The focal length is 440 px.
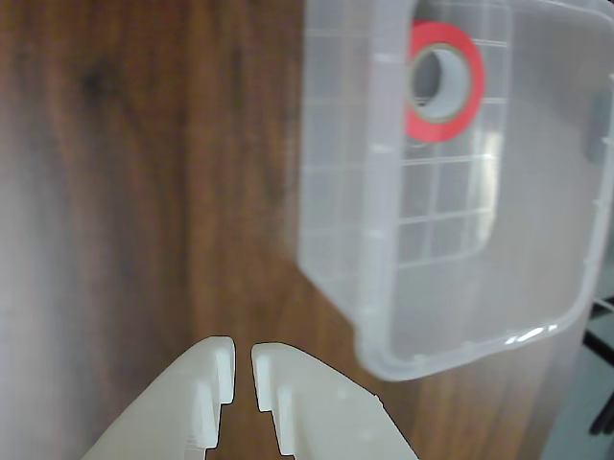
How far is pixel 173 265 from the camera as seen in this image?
9.14 inches

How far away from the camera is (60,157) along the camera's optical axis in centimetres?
19.0

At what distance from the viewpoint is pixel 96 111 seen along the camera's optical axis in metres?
0.190

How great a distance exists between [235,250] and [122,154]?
0.083 m

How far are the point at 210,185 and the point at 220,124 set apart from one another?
0.033 metres

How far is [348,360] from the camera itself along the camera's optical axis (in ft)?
1.046

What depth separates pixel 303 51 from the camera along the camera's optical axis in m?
0.216

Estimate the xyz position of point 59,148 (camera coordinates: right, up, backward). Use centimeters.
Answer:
(-11.7, 3.4, -18.8)

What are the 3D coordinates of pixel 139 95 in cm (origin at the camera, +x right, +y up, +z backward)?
(-7.7, 5.9, -19.6)

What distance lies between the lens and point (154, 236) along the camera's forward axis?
0.732 ft

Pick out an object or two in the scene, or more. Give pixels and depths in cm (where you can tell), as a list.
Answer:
- bare wooden table [144, 191]: 21.3 cm
- box [384, 315]

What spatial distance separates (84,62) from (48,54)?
0.065 feet

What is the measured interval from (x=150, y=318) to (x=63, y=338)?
2.20 inches

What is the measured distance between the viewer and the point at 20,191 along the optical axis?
186 millimetres

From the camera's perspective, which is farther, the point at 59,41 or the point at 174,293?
the point at 174,293

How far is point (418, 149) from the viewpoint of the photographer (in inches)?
10.03
